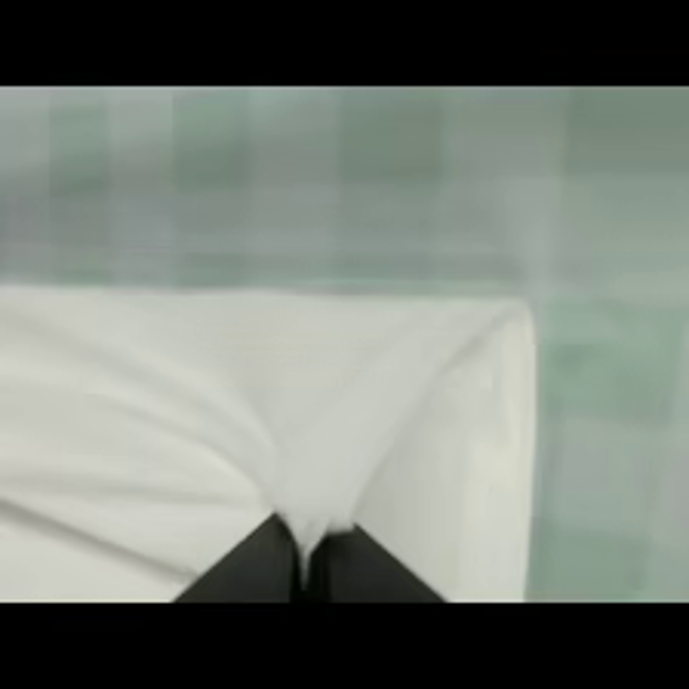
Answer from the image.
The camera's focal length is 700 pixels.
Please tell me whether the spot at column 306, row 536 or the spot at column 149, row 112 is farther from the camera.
The spot at column 149, row 112 is the farther one.
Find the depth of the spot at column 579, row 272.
I'd estimate 0.227 meters.
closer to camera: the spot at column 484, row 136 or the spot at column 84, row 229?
The spot at column 484, row 136 sits closer.
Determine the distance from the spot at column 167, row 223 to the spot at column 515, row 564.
About 0.204 meters apart.
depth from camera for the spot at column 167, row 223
I'd estimate 0.315 meters.
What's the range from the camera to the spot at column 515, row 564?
About 0.263 meters from the camera.
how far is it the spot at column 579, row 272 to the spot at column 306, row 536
~0.123 meters
